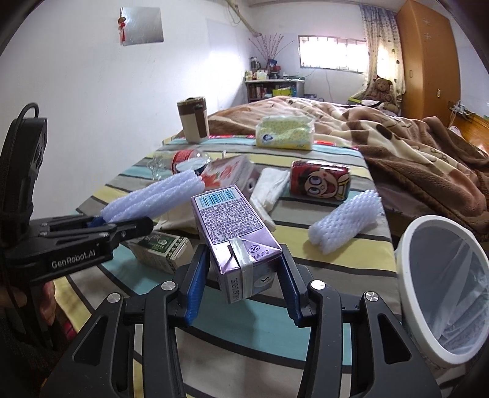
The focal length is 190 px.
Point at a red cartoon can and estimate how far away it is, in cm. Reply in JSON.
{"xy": [319, 181], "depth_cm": 22.9}
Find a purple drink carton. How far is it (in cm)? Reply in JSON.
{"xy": [235, 233], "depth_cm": 10.9}
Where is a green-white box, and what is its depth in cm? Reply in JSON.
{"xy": [159, 248], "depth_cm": 16.8}
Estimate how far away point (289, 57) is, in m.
1.982
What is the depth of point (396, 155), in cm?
48.3
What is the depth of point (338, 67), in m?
1.770
